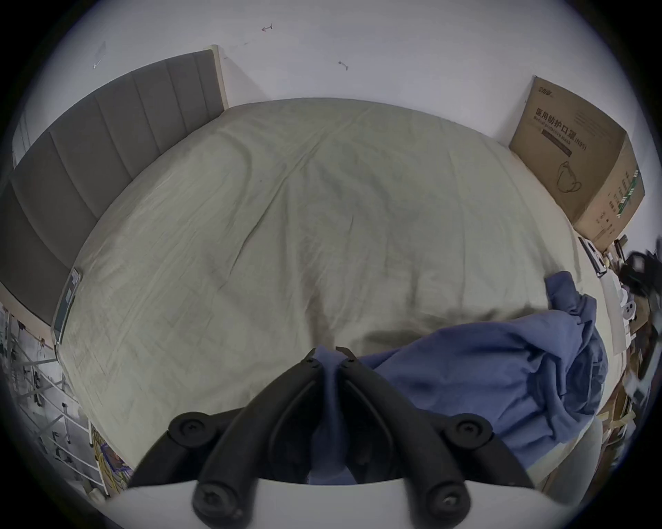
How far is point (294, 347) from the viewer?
150mm

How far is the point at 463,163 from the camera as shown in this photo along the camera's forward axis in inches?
13.94

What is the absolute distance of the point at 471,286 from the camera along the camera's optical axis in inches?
7.27

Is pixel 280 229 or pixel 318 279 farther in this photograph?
pixel 280 229

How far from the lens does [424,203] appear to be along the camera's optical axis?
25.4 centimetres

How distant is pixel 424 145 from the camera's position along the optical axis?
0.381m

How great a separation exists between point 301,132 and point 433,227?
14.44 inches

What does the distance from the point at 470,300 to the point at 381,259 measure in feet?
0.365

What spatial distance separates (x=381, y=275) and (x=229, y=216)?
201mm

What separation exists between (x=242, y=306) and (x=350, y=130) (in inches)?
17.75

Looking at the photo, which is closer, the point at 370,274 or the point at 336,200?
the point at 370,274

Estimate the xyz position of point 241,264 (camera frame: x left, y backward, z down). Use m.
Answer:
(0.093, -0.191, -0.001)

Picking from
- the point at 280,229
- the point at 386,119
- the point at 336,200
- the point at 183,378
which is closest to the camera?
the point at 183,378

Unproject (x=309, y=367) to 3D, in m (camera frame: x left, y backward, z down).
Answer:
(0.011, -0.086, 0.050)

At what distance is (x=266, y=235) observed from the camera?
213 millimetres

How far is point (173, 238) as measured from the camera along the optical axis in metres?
0.211

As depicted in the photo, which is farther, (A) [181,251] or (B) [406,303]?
(A) [181,251]

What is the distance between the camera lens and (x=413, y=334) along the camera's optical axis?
0.517ft

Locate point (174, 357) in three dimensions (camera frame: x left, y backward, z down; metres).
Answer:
(0.148, -0.133, 0.087)

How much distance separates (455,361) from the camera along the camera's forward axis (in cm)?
12.7

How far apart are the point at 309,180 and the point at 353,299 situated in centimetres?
19.1

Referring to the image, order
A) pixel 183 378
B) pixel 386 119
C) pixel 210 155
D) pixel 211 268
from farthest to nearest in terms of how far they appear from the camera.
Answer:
pixel 386 119 > pixel 210 155 > pixel 211 268 > pixel 183 378

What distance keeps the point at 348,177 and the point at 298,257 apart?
15.9cm
